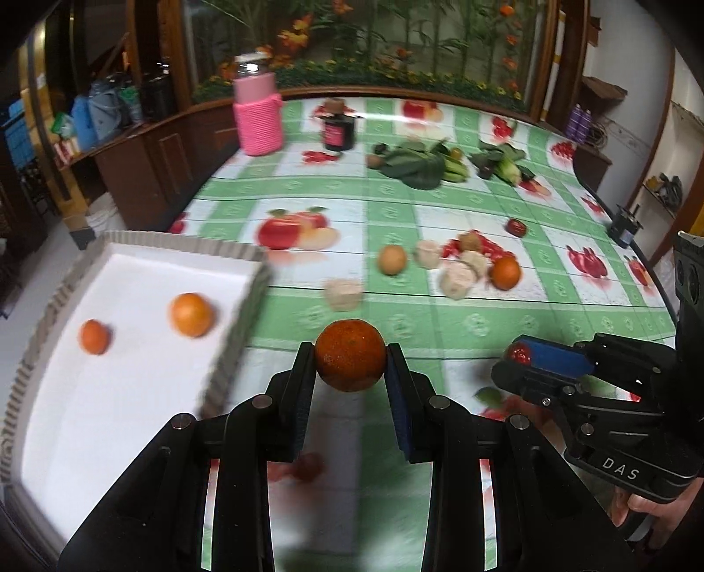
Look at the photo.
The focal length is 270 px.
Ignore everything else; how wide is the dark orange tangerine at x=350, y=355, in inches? roughly 1.2in
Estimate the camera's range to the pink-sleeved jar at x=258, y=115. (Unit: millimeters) roughly 355mm
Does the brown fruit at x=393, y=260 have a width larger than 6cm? nope
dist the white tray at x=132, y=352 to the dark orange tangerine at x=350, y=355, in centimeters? roughly 19.3cm
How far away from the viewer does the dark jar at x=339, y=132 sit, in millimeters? roughly 396mm
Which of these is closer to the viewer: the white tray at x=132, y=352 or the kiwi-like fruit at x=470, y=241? the white tray
